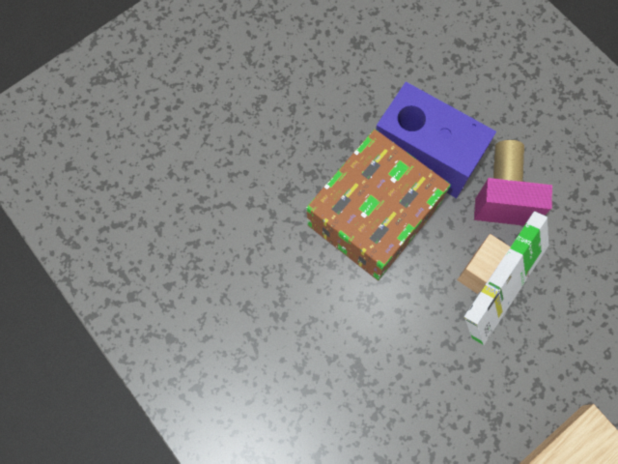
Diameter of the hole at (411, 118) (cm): 3.5 cm
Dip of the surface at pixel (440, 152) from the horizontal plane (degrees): 0 degrees
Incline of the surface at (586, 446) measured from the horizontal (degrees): 0 degrees
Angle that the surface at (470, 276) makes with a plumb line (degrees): 1 degree
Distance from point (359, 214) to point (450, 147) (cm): 14.0 cm
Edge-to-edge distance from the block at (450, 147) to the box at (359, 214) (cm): 0.5 cm
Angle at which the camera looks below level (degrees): 73 degrees
